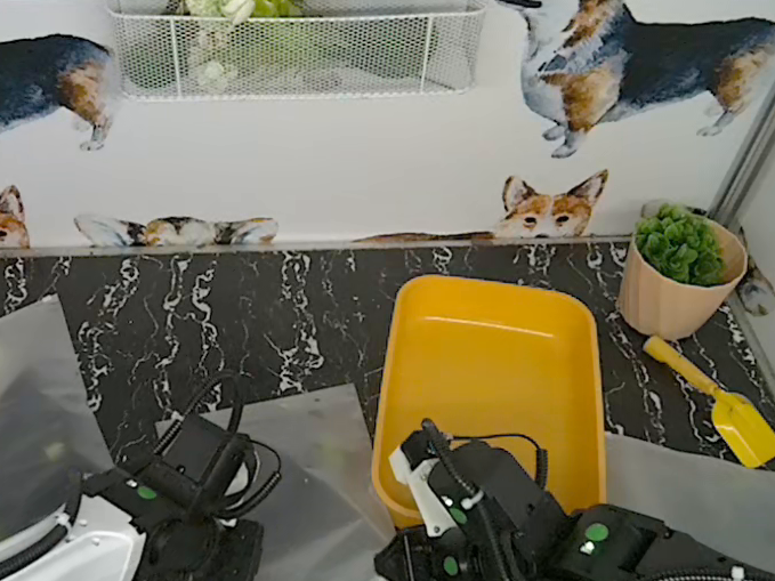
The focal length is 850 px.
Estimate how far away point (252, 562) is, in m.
0.779
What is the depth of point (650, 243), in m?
1.072
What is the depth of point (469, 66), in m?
0.969
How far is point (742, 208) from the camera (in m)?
1.200
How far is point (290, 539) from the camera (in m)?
0.919
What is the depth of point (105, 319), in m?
1.163
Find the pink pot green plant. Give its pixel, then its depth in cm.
(685, 266), 105.7 cm
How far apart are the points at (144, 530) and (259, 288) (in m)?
0.625
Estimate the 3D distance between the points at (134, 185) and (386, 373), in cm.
46.8
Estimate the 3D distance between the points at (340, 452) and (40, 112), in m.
0.577
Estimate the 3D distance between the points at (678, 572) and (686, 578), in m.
0.006
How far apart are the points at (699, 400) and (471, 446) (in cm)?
55.1
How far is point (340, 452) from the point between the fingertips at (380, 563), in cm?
18.8
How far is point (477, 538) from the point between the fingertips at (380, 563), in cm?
19.2
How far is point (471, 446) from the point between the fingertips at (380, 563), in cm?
20.8
